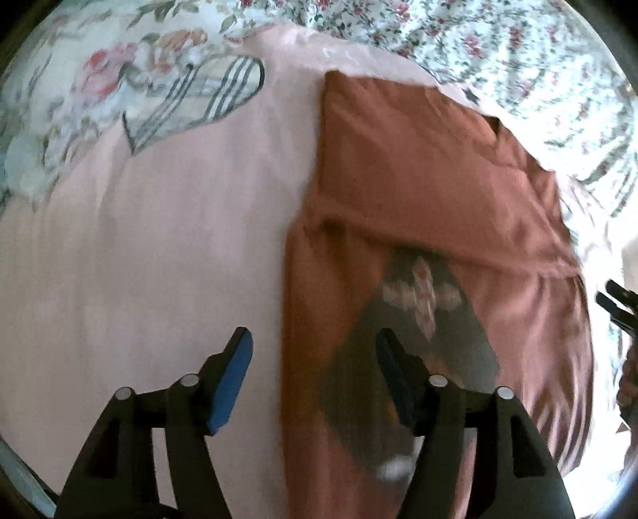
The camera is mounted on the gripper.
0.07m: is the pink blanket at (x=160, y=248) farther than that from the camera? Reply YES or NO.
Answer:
YES.
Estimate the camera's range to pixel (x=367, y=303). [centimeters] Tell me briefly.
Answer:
In this image, the depth of pixel (x=367, y=303) is roughly 18.5cm.
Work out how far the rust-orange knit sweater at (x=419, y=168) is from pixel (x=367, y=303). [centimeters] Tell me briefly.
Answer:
From the rust-orange knit sweater at (x=419, y=168) to pixel (x=367, y=303) it is 15.7cm.
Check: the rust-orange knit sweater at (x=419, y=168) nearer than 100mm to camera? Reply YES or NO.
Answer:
NO.
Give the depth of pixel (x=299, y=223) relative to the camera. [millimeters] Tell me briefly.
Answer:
The z-distance from the camera to pixel (x=299, y=223) is 203mm.
